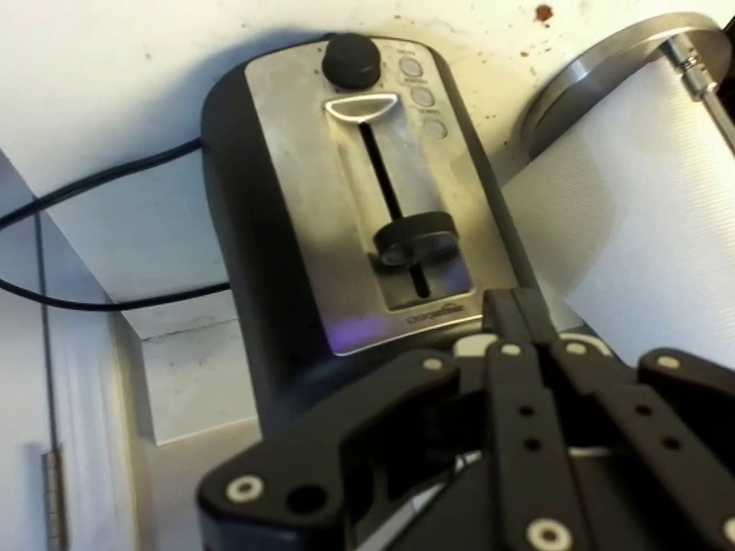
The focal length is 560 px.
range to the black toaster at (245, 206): 27.4 cm
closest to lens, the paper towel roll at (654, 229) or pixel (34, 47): pixel (34, 47)
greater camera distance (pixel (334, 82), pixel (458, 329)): pixel (334, 82)
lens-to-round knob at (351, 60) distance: 27.1 cm
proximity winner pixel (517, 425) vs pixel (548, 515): pixel (548, 515)
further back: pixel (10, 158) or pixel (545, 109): pixel (545, 109)
